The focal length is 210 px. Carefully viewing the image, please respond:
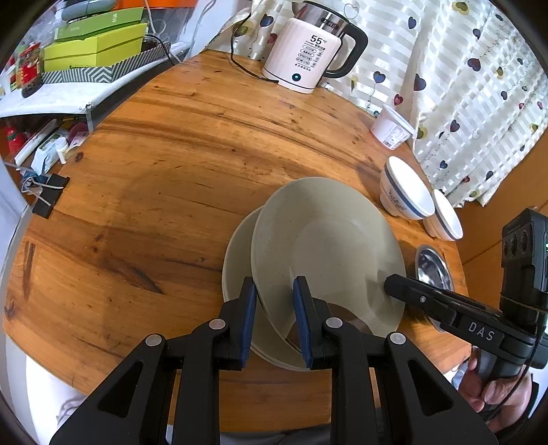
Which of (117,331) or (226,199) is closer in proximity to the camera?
(117,331)

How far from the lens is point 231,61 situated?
417mm

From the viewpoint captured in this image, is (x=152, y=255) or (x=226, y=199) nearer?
(x=152, y=255)

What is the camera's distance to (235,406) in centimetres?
11.4

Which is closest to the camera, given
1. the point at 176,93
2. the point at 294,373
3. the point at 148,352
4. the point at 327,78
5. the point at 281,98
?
the point at 148,352

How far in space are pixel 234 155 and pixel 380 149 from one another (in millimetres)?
391

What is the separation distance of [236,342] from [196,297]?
8.9cm

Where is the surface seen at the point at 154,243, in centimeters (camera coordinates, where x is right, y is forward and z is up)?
(-9.6, 15.3, -1.1)

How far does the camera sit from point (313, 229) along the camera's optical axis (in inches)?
6.35

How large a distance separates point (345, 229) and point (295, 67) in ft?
1.374

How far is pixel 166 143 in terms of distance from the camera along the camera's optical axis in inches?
8.11

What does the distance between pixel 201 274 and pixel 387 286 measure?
0.154 meters

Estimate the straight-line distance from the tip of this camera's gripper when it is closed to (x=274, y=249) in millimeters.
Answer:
23

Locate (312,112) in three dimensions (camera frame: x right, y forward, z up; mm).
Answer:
(83, 387, 245)

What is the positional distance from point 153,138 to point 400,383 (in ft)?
0.937

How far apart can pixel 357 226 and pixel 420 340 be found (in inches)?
7.92

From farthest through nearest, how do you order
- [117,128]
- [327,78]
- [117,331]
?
[327,78], [117,128], [117,331]

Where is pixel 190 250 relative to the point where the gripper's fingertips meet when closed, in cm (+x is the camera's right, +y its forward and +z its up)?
(-6.7, 3.3, 1.8)

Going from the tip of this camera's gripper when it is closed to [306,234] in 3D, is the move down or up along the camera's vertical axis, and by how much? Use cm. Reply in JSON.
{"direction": "up", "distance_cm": 3.1}

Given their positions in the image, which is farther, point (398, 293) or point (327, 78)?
point (327, 78)

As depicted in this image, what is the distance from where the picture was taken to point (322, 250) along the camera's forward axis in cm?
15.8

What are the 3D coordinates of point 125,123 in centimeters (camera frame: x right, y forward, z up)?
(-19.0, 19.7, 13.8)

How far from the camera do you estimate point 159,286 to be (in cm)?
13.9

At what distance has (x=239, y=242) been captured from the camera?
155 millimetres

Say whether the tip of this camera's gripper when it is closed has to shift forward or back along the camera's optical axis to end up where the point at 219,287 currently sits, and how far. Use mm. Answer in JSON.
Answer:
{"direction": "forward", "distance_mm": 28}

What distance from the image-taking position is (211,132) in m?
0.241

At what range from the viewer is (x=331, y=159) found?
1.023 ft
